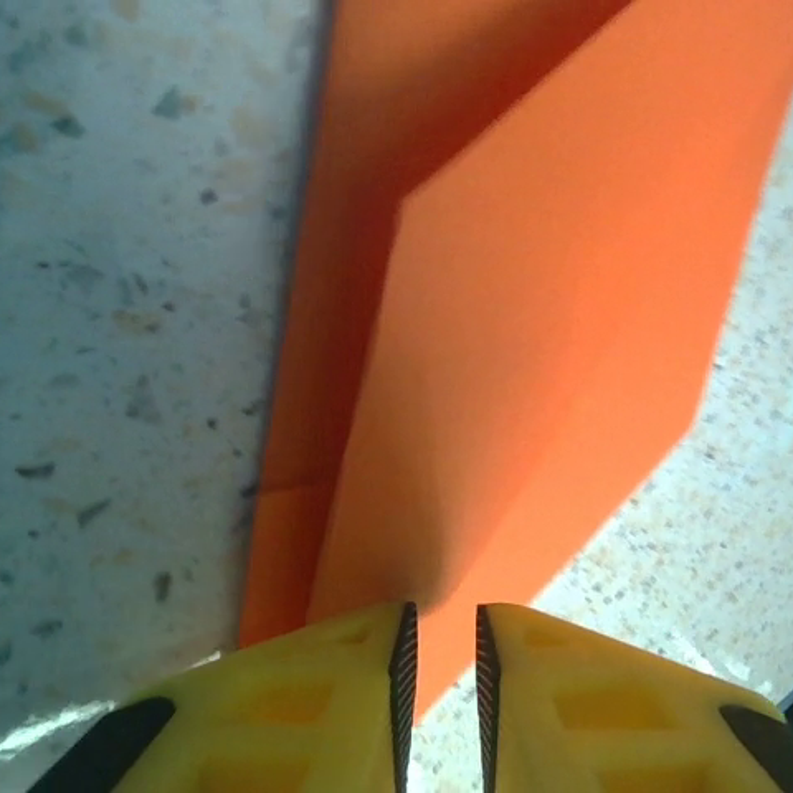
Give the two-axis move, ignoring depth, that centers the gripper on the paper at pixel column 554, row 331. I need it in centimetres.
right 1.5 cm and up 3.9 cm
